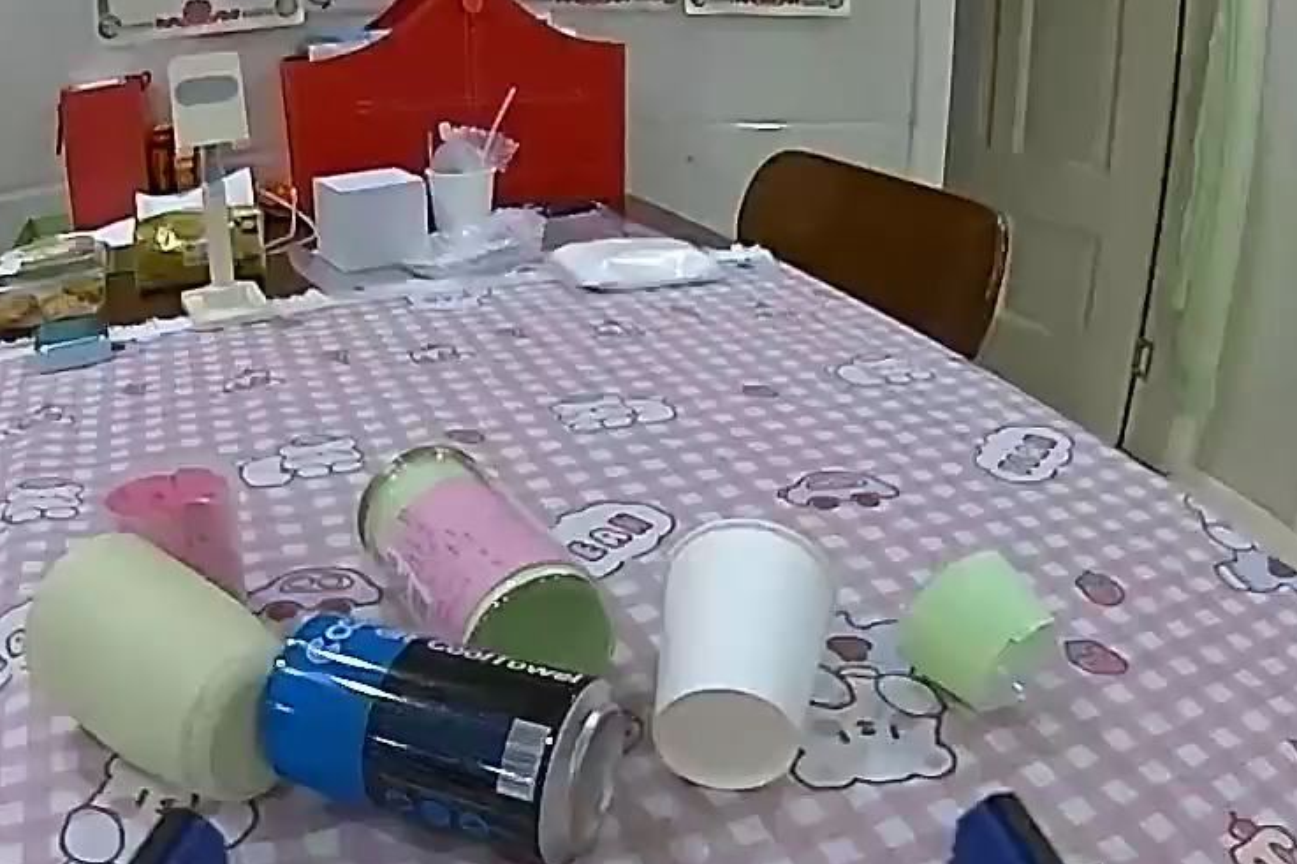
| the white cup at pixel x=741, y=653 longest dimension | 10.6 cm |
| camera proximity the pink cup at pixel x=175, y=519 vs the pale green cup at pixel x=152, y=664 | the pale green cup |
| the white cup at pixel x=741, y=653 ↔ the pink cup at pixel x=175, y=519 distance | 24.9 cm |
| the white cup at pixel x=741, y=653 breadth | 6.0 cm |
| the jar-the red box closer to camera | the jar |
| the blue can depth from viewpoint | 34.0 cm |
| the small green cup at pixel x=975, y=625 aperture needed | 6.0 cm |
